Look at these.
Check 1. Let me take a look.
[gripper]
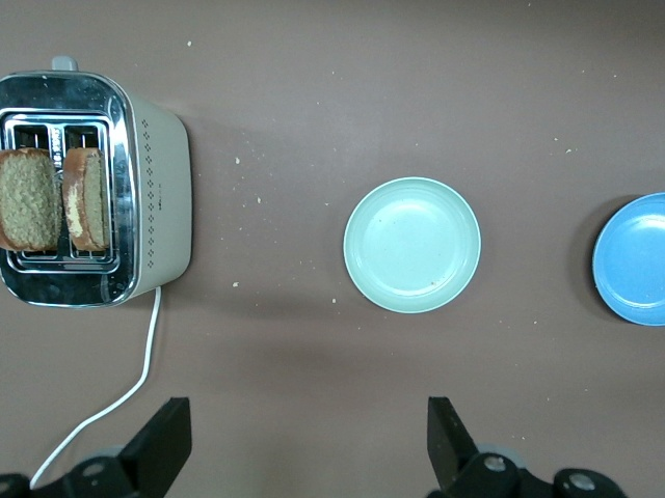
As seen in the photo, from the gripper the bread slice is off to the left.
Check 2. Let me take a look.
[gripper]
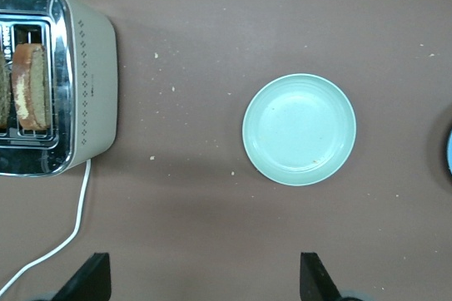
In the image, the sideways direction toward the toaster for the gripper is left.
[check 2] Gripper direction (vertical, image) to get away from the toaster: down.
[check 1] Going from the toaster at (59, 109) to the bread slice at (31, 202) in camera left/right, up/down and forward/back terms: 0.031 m left, 0.094 m down and 0.005 m forward.
